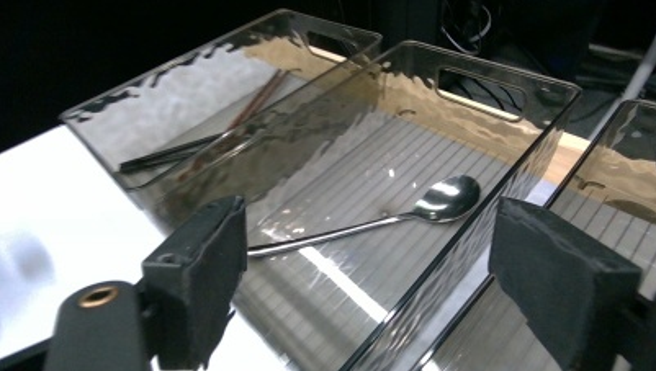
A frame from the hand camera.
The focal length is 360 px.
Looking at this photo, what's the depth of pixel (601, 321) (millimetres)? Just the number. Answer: 63
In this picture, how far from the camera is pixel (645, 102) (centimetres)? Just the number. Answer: 22.4
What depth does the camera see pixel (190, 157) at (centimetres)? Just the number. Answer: 24.9
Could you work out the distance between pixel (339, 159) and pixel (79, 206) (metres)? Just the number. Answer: 0.254
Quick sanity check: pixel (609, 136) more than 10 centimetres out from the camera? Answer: yep
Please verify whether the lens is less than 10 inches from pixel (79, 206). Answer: nope
